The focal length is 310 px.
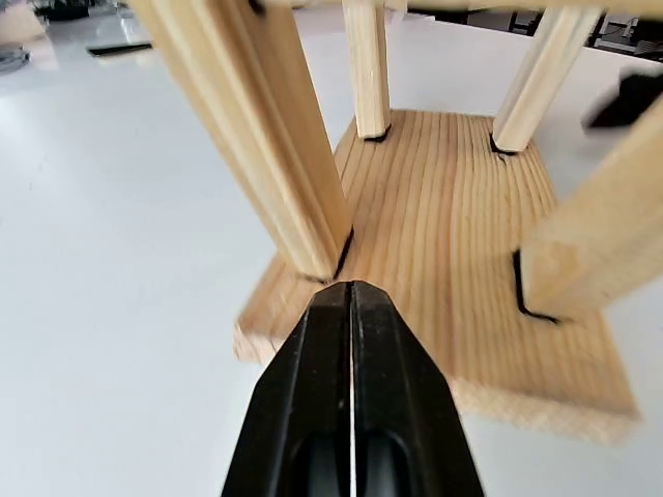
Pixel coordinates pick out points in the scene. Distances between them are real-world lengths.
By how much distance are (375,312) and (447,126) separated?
0.705 feet

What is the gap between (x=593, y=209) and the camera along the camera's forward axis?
0.348 feet

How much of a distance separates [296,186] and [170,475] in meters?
0.098

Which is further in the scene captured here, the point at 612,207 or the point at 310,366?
the point at 612,207

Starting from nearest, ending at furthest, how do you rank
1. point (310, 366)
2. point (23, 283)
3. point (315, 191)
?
point (310, 366) < point (315, 191) < point (23, 283)

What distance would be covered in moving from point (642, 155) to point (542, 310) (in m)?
0.057

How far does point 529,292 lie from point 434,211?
65 millimetres

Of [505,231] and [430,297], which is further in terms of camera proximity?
[505,231]

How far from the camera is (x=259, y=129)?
8.9 cm

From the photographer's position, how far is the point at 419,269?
0.139m

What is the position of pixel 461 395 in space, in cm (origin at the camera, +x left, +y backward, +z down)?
(-4.0, -10.6, 4.3)

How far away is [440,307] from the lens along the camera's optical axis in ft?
0.409

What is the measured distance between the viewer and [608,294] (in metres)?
0.107

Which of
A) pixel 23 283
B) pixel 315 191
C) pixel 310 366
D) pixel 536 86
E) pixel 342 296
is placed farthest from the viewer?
pixel 536 86

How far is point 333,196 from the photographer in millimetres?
129

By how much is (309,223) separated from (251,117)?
0.126 ft

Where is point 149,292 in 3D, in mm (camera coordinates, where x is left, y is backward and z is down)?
(92, -150, 11)

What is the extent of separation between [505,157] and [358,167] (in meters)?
0.101

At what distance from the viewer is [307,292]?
5.10 inches

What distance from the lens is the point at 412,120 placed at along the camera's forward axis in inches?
9.84

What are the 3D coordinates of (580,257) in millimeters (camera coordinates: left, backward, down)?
(-81, -108, -4)

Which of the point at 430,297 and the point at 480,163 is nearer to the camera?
the point at 430,297

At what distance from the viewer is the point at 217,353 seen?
0.421ft
